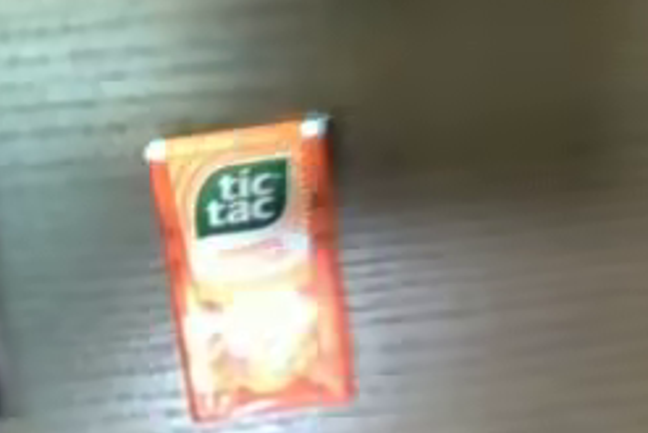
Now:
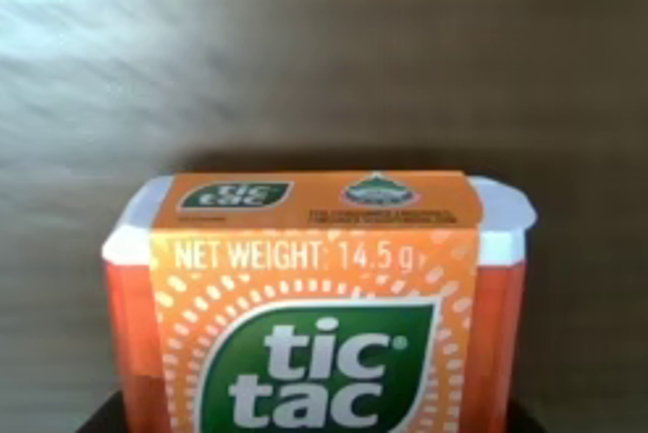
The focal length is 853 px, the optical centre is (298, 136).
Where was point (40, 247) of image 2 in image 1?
[112, 147]
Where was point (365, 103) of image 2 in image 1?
[275, 59]
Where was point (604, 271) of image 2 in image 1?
[415, 141]
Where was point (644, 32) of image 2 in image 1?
[416, 11]
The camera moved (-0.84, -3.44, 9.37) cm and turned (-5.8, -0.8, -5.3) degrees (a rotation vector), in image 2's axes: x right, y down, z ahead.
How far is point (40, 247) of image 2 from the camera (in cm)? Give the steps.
Match in image 1: (112, 147)
Lens distortion: small
Corrected for the turn = (112, 147) rotated by (5.8, 0.8, 5.3) degrees = (127, 44)
Parallax in y = 44 − 247 = -203 px
Pixels from centre = 44 − 136 = -92 px
Depth = (focal length × move down − pixels from centre × move ahead) / parallax = (853 × (-3.44) − (-92) × 9.37) / (-203) = (-2934.32 − (-862.04)) / (-203) = -2072.28 / (-203) = 10.2 cm
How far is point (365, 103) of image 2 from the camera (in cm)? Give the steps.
Match in image 1: (275, 59)
Lens distortion: small
Corrected for the turn = (275, 59) rotated by (5.8, 0.8, 5.3) degrees = (298, -30)
Parallax in y = -30 − 103 = -133 px
Pixels from centre = -30 − 136 = -166 px
Depth = (focal length × move down − pixels from centre × move ahead) / parallax = (853 × (-3.44) − (-166) × 9.37) / (-133) = (-2934.32 − (-1555.42)) / (-133) = -1378.9 / (-133) = 10.4 cm
